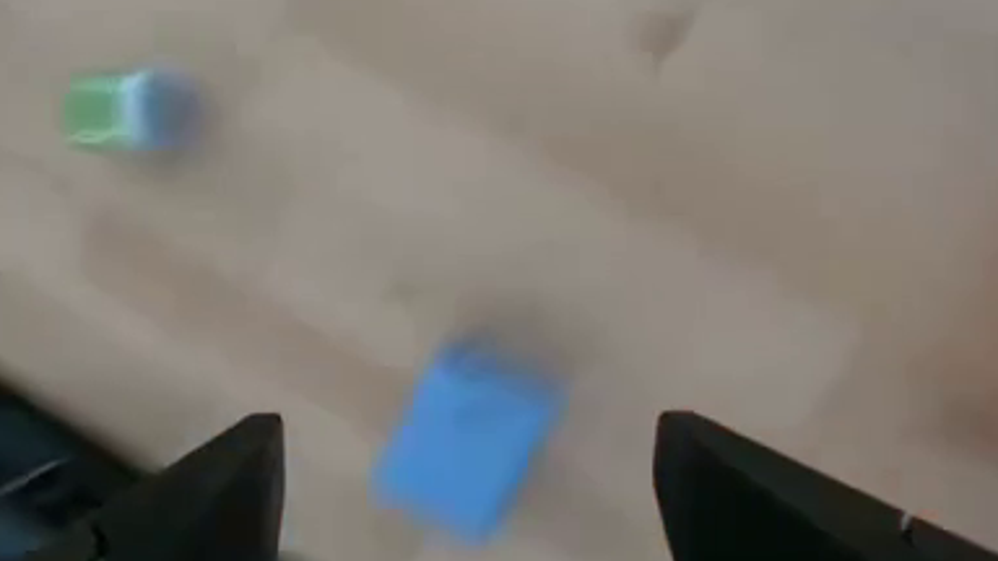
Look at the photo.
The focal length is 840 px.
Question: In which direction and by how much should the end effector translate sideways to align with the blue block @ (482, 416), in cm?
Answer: Right: 1.6 centimeters

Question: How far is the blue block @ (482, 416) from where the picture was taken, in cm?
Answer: 27.8 centimeters

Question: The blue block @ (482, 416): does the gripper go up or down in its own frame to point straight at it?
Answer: Down

